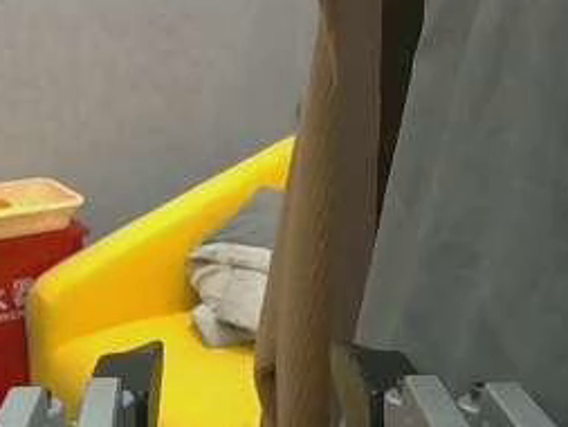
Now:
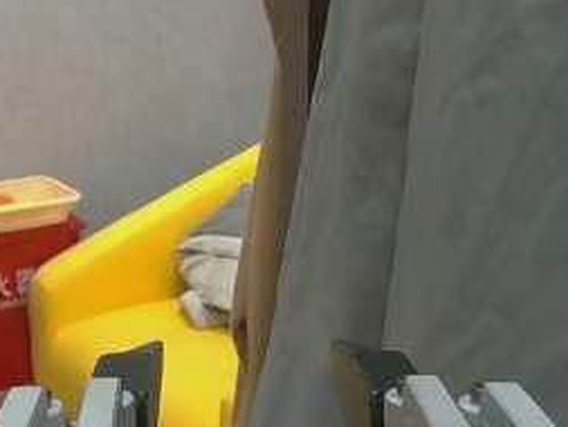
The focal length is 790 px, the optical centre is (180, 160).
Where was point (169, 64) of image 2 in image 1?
[181, 57]
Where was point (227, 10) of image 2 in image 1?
out of view
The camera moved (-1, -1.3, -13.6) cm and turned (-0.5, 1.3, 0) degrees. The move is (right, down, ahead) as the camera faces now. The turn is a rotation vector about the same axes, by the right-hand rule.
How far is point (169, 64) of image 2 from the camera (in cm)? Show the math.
Match in image 1: (181, 57)
Lens distortion: small
Corrected for the turn = (181, 57) rotated by (0.5, -1.3, 0) degrees = (163, 50)
Disparity in y = 50 - 64 = -14 px
Pixels from centre = 50 - 160 = -110 px
Depth = (focal length * move down - pixels from centre * move ahead) / disparity = (790 * (-1.3) - (-110) * (-13.6)) / (-14) = (-1027 - 1496) / (-14) = -2523 / (-14) = 180.2 cm
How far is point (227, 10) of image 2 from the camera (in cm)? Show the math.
Match in image 1: out of view, so can't triangulate
Depth by eye: about 188.2 cm
